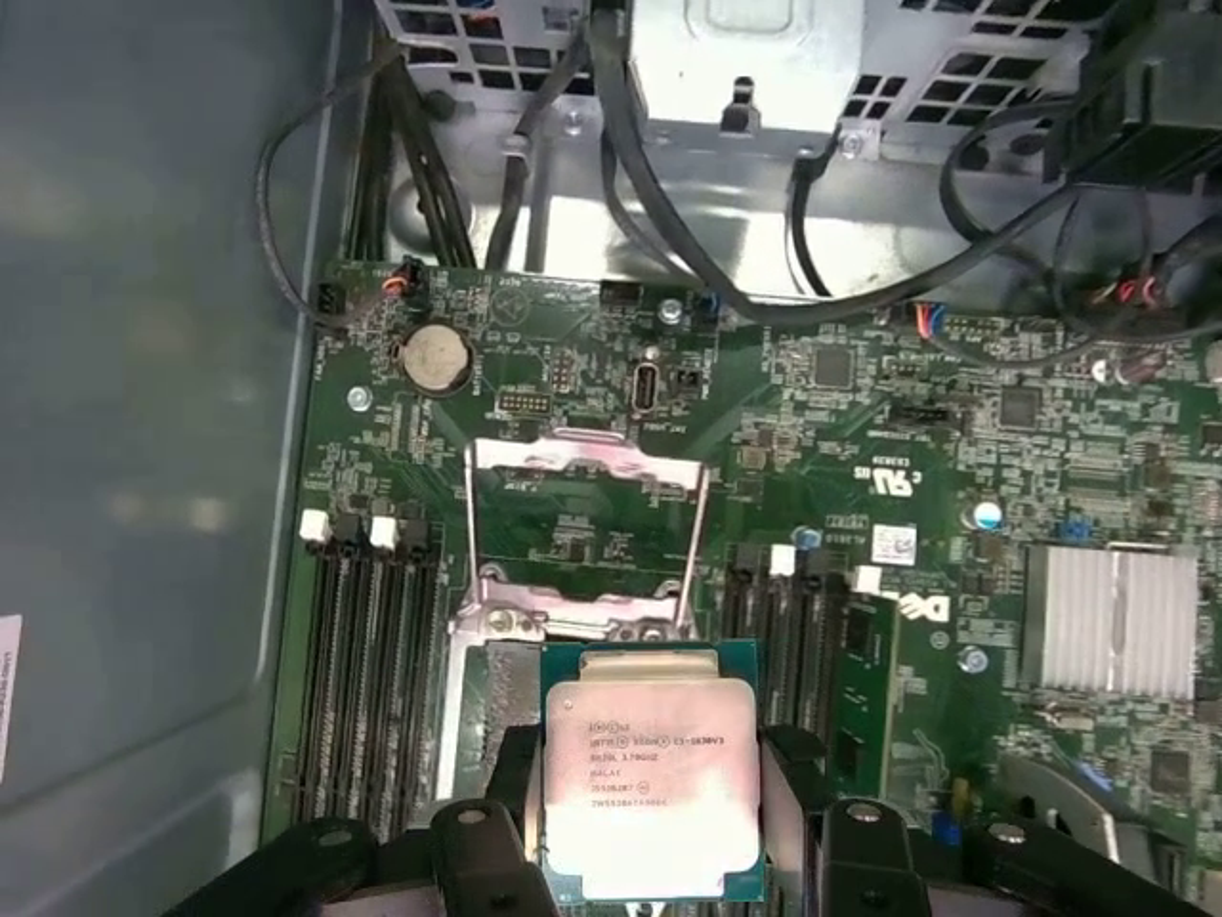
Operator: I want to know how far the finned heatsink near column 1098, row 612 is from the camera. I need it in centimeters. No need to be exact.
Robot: 22 cm
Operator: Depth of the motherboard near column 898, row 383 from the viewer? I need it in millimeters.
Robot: 234 mm
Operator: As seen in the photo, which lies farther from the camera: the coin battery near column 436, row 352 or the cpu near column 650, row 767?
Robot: the coin battery
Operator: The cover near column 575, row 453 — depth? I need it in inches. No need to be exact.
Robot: 9 in
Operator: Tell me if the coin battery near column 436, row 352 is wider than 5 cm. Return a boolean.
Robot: false
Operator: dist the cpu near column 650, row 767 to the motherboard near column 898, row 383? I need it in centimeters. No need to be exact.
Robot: 14 cm
